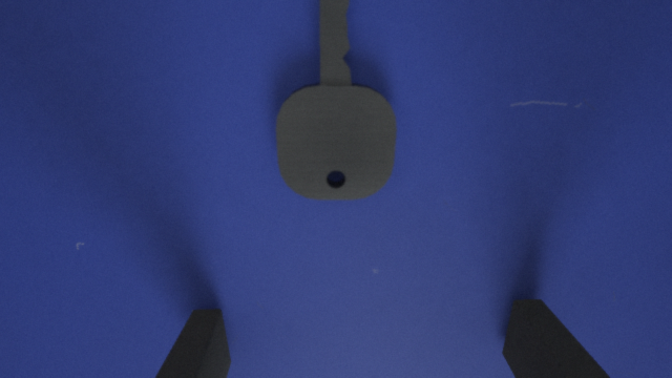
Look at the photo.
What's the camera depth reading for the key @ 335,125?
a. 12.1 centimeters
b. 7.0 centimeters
b. 7.0 centimeters
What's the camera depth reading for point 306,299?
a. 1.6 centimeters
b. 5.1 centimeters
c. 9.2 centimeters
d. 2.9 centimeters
c. 9.2 centimeters
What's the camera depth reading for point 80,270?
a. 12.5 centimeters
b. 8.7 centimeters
b. 8.7 centimeters
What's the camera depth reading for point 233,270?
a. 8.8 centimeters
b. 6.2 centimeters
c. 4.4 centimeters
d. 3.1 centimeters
a. 8.8 centimeters
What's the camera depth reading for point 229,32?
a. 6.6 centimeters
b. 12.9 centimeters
a. 6.6 centimeters
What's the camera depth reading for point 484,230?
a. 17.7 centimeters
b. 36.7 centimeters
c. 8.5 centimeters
c. 8.5 centimeters
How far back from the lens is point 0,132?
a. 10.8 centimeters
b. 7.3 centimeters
b. 7.3 centimeters
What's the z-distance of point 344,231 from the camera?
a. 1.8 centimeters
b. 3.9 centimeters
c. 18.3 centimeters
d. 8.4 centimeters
d. 8.4 centimeters
